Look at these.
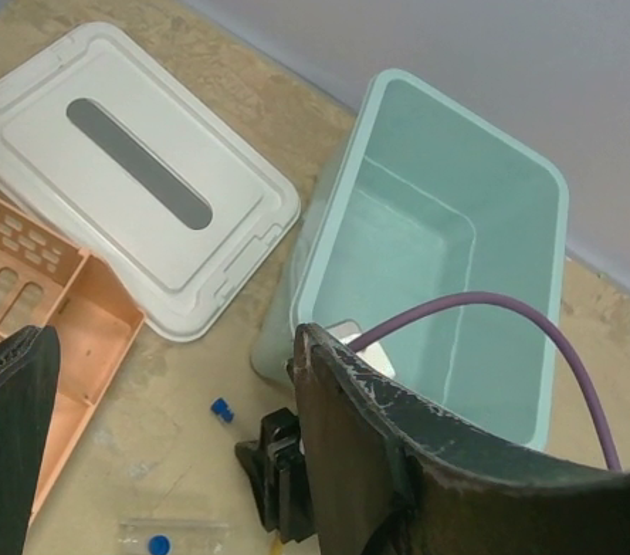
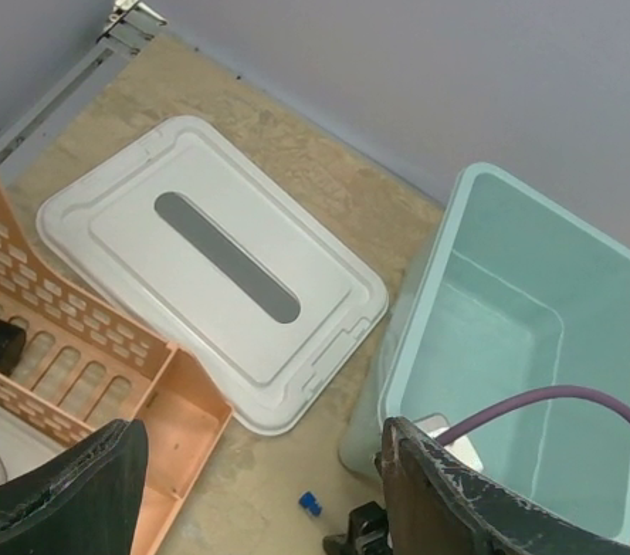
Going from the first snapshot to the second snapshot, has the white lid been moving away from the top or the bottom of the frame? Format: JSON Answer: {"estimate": "the top"}
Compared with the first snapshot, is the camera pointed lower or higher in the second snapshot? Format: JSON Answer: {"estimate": "higher"}
